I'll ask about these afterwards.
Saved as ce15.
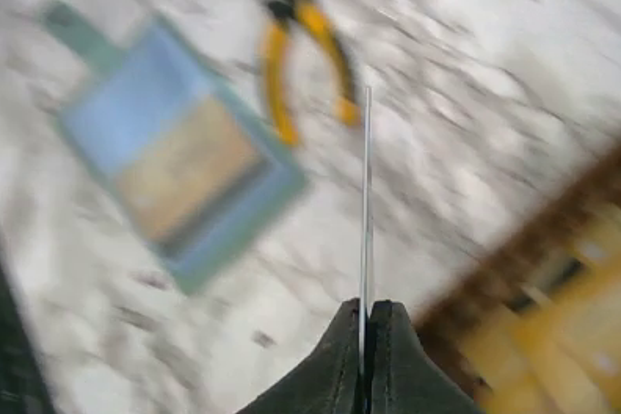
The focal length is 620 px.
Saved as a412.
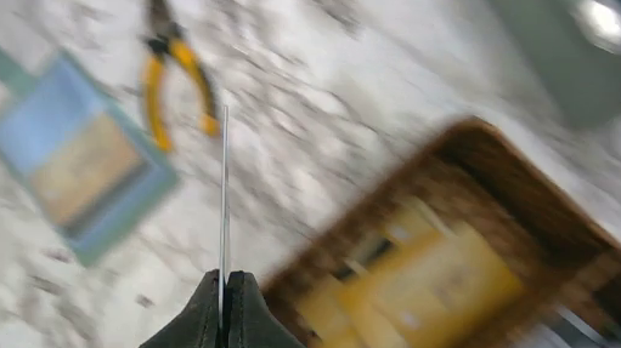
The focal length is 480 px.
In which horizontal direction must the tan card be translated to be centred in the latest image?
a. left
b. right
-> b
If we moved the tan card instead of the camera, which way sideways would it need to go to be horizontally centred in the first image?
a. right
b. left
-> a
